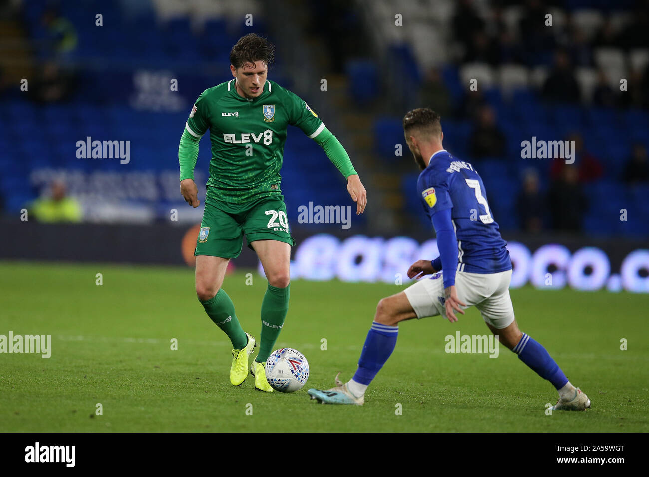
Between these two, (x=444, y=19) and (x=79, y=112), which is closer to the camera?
(x=79, y=112)

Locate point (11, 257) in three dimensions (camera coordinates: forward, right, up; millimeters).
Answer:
(16375, -5827, -348)

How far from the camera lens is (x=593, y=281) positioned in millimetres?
15781

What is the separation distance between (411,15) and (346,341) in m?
14.5

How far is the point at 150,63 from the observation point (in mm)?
18469

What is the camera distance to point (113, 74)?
1850 centimetres

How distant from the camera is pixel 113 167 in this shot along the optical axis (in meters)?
17.7

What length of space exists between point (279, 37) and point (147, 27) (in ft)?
10.4

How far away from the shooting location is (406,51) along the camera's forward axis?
2053 centimetres

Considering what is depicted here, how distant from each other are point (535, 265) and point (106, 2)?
1143 cm

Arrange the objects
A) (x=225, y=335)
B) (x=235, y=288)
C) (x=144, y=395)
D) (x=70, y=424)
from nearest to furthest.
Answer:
(x=70, y=424) → (x=144, y=395) → (x=225, y=335) → (x=235, y=288)

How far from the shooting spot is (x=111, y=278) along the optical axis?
48.0 feet

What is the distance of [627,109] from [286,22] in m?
8.27

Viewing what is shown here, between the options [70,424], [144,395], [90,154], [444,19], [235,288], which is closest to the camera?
[70,424]

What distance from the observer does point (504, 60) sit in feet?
66.6

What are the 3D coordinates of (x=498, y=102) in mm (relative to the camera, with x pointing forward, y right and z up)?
(19984, 3961, 3088)

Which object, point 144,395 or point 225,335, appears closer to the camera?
point 144,395

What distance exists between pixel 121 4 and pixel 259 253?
15378 millimetres

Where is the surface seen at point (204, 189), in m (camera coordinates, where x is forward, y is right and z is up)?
(17.95, -2.44, 0.99)

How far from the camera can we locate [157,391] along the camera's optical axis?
234 inches

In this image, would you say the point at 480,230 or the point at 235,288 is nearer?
the point at 480,230

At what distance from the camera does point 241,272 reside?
16625 mm

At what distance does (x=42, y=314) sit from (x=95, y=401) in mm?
5027
